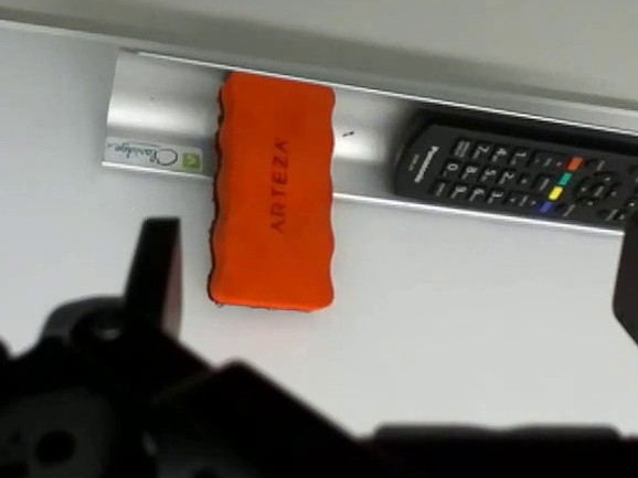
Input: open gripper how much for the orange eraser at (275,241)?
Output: 5.5 centimetres
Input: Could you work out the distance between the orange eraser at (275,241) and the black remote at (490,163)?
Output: 13.1 centimetres
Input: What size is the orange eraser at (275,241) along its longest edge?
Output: 11.0 centimetres
